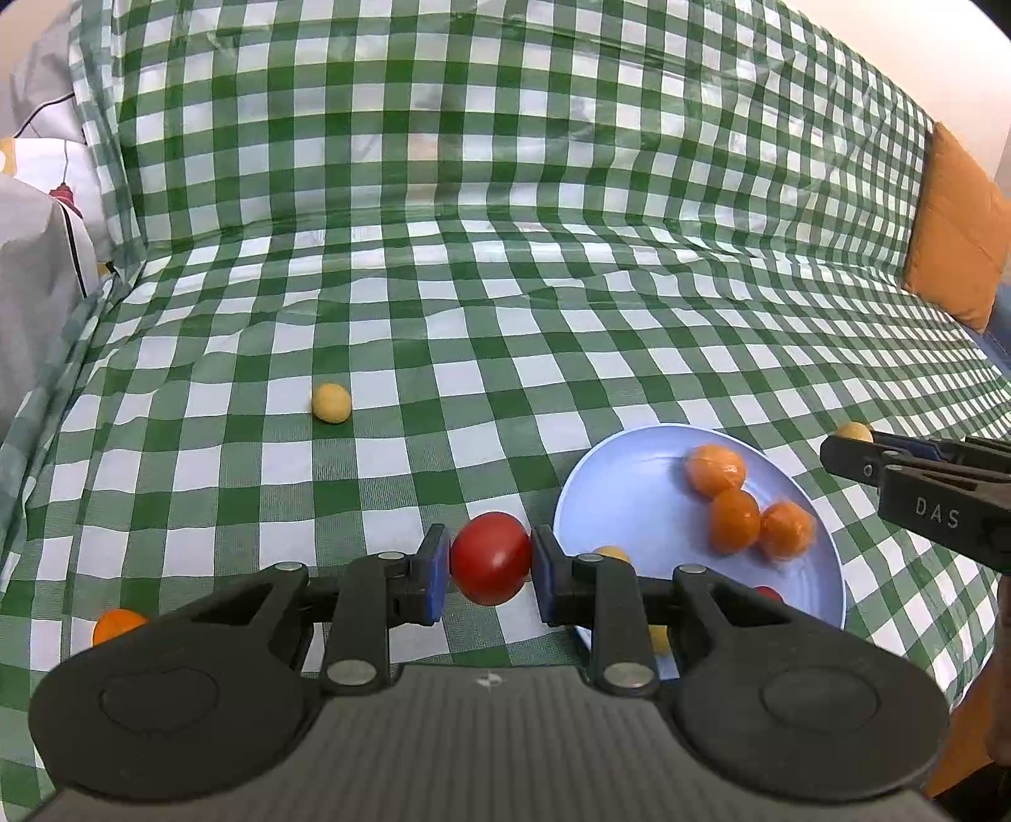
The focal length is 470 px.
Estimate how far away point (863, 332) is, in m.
0.52
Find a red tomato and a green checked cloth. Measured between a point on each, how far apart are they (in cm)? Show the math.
Red tomato: at (490, 552), depth: about 14.0 cm
Green checked cloth: at (538, 226), depth: about 50.9 cm
Gap in the image plane: about 27.1 cm
Depth gap = 50.9 - 14.0 = 36.9 cm
Distance = sqrt(gap in the image plane^2 + depth gap^2) = sqrt(27.1^2 + 36.9^2) = 45.8 cm
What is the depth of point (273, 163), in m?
0.40
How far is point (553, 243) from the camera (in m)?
0.48
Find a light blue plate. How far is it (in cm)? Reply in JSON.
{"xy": [630, 495], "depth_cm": 28.6}
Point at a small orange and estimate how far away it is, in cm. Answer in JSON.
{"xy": [735, 518], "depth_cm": 24.8}
